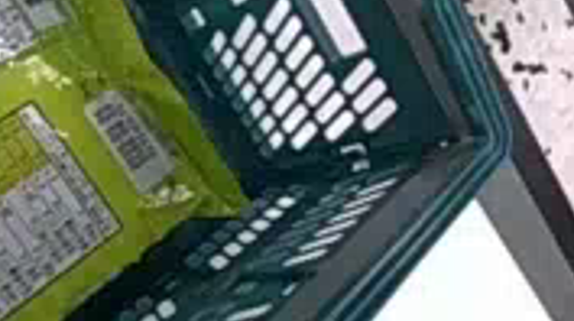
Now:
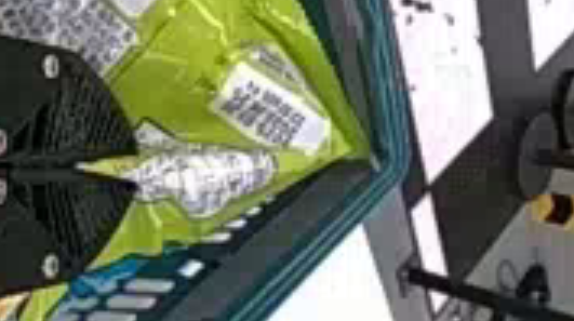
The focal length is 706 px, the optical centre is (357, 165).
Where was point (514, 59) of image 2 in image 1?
out of view
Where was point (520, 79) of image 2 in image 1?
out of view
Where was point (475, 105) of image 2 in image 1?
out of view
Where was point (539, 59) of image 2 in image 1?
out of view
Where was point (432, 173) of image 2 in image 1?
out of view
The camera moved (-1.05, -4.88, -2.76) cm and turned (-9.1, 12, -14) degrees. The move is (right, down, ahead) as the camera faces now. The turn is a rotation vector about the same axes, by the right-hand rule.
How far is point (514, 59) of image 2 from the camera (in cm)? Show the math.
Same point in image 1: out of view, so can't triangulate
Depth by eye ≈ 235.5 cm
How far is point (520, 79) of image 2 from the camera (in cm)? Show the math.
Same point in image 1: out of view, so can't triangulate
Depth by eye ≈ 242.4 cm
